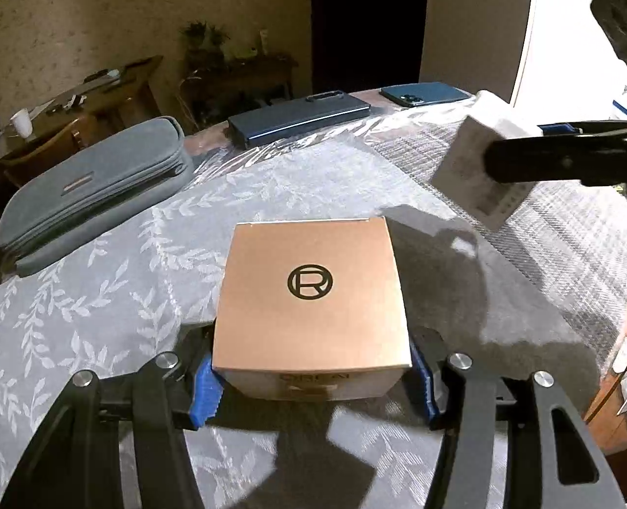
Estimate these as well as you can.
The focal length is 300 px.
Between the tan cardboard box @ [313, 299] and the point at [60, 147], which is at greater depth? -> The point at [60, 147] is the more distant one.
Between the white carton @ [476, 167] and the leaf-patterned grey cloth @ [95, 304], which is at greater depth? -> The leaf-patterned grey cloth is the more distant one.
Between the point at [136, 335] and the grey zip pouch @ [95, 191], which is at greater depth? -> The grey zip pouch @ [95, 191] is the more distant one.
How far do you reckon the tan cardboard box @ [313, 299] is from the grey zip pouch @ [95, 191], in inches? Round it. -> Straight line: 8in.
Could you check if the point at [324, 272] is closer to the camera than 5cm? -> No
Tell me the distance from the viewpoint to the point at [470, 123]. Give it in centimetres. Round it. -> Its depth is about 11cm.
